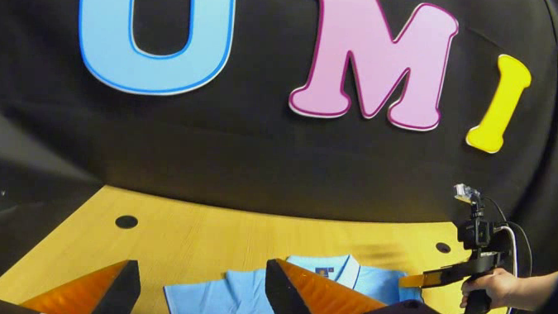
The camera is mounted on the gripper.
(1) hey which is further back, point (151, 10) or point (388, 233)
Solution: point (388, 233)
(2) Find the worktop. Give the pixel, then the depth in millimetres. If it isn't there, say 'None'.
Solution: (165, 239), 495 mm
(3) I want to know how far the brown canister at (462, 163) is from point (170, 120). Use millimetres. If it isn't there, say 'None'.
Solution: None
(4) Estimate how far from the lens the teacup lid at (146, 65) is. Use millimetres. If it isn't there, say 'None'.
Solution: None
